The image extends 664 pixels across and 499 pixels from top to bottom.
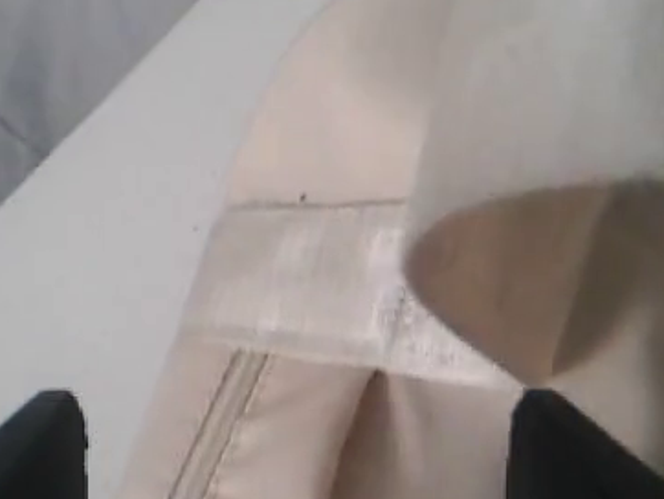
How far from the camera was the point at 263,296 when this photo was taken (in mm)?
217

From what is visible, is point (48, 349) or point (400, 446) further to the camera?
point (48, 349)

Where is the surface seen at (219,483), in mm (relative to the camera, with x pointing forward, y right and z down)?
(199, -25, 51)

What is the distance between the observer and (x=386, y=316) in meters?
0.196

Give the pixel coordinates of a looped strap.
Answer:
(619, 35)

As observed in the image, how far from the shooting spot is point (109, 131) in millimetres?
406

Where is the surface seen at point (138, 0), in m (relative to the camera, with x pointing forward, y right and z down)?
(0.470, -0.102, -0.132)

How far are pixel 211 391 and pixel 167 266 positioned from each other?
142 mm

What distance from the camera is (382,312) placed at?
0.197m

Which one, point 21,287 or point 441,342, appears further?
point 21,287

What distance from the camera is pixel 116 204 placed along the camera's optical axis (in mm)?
380

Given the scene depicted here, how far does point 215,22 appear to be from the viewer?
40.7cm

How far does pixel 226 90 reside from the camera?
0.381 metres

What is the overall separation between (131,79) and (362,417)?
0.269 meters

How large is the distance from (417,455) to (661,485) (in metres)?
0.093

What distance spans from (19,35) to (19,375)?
18.1 centimetres

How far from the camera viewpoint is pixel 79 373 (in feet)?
1.125
